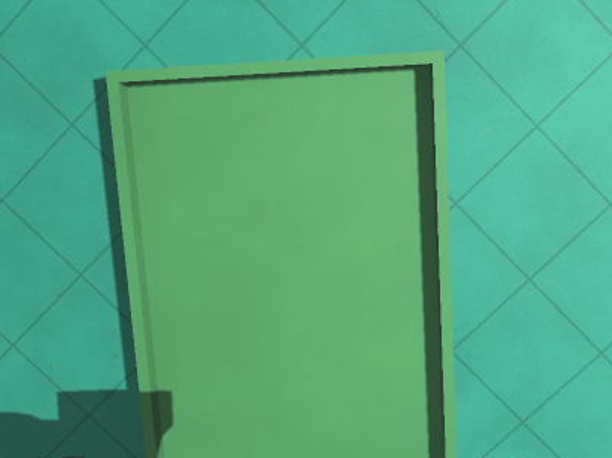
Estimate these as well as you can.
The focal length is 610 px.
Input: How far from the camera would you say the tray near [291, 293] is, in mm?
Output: 244 millimeters
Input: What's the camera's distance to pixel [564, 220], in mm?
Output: 234 millimeters
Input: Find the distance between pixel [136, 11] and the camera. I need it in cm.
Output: 23.6 centimeters
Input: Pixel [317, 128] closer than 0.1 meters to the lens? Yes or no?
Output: no
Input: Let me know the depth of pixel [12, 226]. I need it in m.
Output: 0.252 meters
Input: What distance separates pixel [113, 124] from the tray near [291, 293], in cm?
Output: 9.3 centimeters
